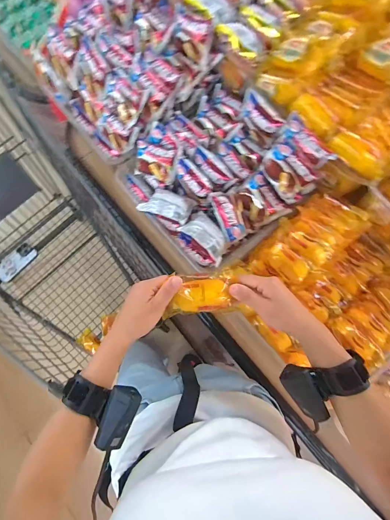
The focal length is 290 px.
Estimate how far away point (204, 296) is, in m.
0.370
